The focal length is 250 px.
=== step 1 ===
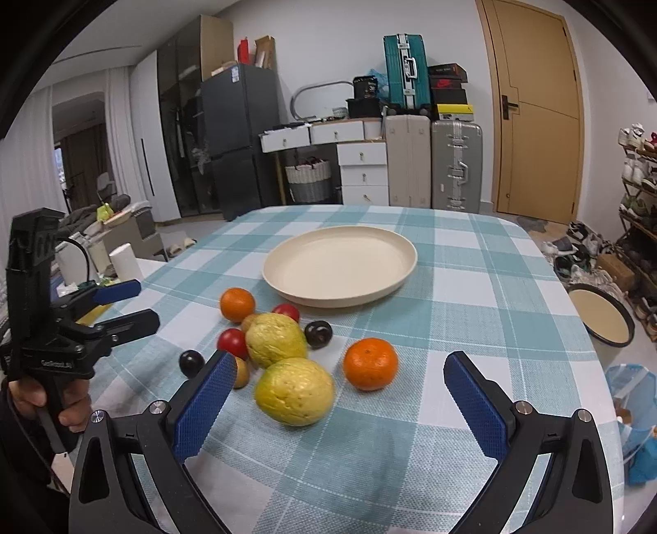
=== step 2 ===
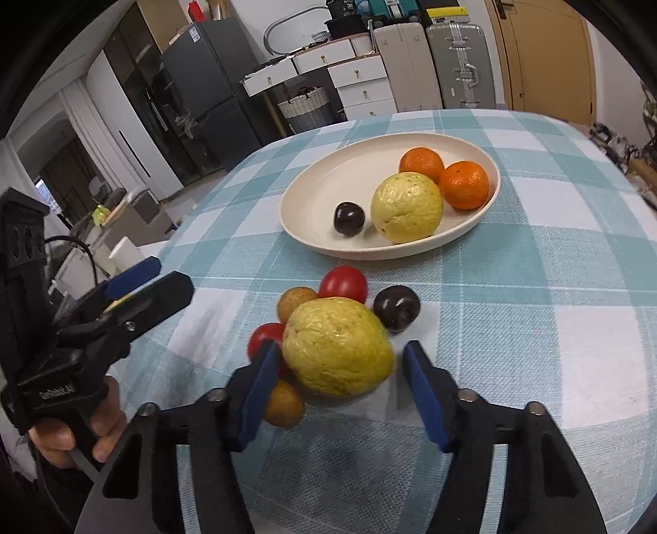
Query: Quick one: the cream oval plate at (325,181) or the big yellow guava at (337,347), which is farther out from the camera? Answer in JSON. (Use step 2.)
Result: {"result": "cream oval plate"}
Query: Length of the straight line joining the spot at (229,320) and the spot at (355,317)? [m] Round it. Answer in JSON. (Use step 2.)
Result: {"result_m": 0.13}
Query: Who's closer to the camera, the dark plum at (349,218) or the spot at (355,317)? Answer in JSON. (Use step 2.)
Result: {"result": "spot at (355,317)"}
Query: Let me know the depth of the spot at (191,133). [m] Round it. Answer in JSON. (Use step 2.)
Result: {"result_m": 1.77}
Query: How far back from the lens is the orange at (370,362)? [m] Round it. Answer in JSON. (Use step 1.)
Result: {"result_m": 0.17}
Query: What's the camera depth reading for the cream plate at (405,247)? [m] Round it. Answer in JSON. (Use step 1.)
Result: {"result_m": 0.33}
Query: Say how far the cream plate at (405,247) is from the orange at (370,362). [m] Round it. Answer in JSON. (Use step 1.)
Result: {"result_m": 0.21}
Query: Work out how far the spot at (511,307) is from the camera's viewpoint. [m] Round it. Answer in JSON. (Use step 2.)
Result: {"result_m": 0.12}
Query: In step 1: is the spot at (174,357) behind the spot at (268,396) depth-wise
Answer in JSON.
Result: {"result": true}
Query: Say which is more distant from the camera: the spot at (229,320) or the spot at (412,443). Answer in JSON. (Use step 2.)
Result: {"result": "spot at (229,320)"}
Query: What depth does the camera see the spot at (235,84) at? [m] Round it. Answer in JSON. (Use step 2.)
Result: {"result_m": 1.30}
